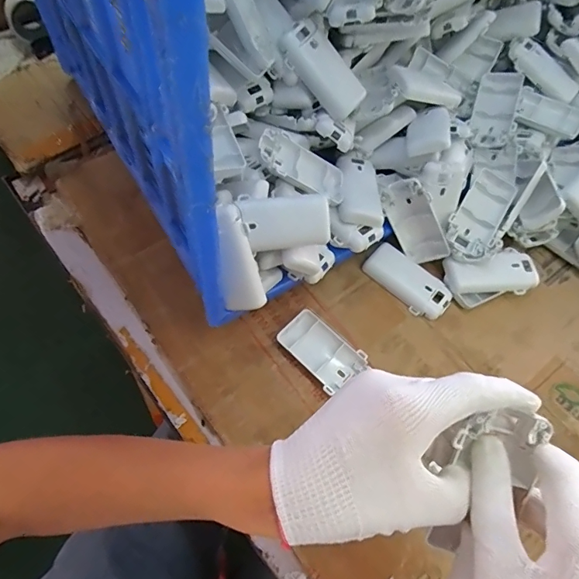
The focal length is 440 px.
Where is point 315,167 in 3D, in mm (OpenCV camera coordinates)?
(25, -121, 439)

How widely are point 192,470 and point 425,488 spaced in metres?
0.13

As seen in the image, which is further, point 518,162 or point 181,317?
point 518,162

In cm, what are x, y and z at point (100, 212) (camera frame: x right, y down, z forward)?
(-21.3, -8.6, 49.7)

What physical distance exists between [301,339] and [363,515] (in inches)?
9.12

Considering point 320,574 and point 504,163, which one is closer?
point 320,574

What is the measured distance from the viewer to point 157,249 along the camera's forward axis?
0.48m

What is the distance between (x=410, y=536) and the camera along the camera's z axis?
14.49 inches

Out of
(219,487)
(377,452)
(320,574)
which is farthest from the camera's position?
(320,574)

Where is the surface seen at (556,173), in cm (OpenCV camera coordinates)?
(30.4, -13.2, 51.1)

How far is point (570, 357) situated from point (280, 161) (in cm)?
34.8

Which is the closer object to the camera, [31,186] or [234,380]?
[234,380]

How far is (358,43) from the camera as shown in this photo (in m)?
0.48

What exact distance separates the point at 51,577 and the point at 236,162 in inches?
18.11

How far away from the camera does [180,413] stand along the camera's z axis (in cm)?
41.3

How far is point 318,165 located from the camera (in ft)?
1.45

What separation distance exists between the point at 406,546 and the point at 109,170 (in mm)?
490

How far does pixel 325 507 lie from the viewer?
0.21 m

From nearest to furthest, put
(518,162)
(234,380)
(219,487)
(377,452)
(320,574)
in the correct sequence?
(377,452), (219,487), (320,574), (234,380), (518,162)

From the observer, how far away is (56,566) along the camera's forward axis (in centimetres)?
45.7

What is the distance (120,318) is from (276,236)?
18.8 centimetres

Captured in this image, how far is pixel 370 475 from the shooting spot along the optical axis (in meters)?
0.21

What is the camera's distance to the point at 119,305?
45.6 centimetres
